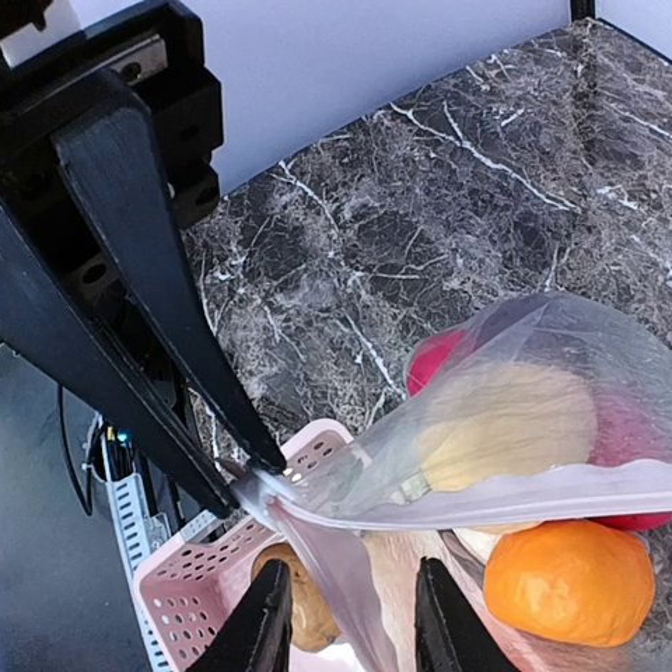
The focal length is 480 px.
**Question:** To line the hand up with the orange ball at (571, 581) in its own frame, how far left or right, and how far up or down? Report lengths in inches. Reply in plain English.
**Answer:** To line the gripper up with the orange ball at (571, 581) in its own frame, it should move 3.6 in right and 3.1 in down.

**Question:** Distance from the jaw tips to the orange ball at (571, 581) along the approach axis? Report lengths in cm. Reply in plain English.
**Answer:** The gripper's remaining advance to be level with the orange ball at (571, 581) is 4.8 cm.

